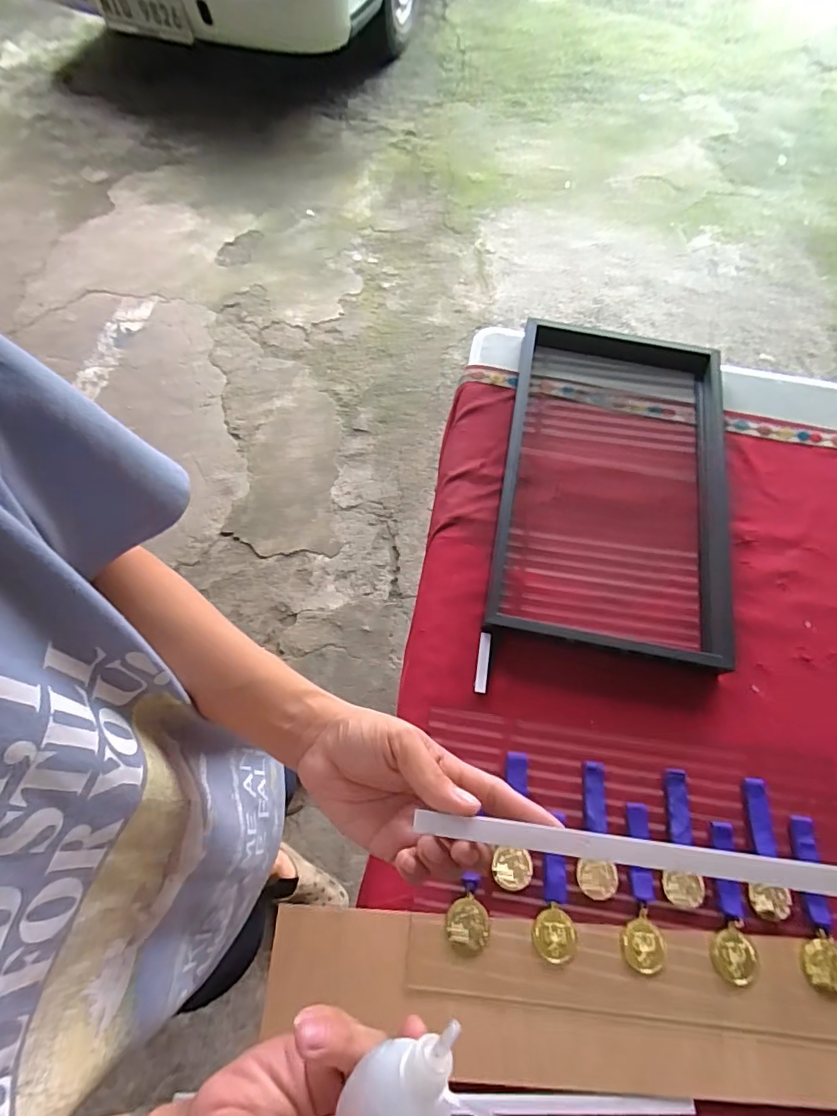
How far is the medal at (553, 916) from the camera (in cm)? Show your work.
Edge pixels: (554, 855), (553, 966)
Real span ≈ 13.1 cm
Span in the image = √((554 − 553)² + (966 − 855)²) = 111 px
Focal length ≈ 520 px
Distance = focal length × real span / span in the image = 520 × 13.1 / 111 = 61.4 cm
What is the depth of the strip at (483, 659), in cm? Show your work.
Edge pixels: (486, 632), (479, 694)
Real span ≈ 8.7 cm
Span in the image = √((486 − 479)² + (694 − 632)²) = 62 px
Distance = focal length × real span / span in the image = 520 × 8.7 / 62 = 73.0 cm
